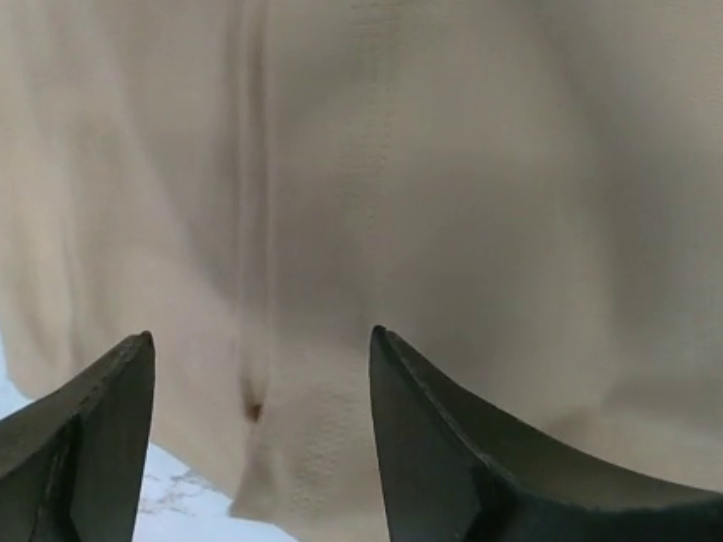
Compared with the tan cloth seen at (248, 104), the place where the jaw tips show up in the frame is lower.
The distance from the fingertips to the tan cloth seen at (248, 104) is 5.3 cm.
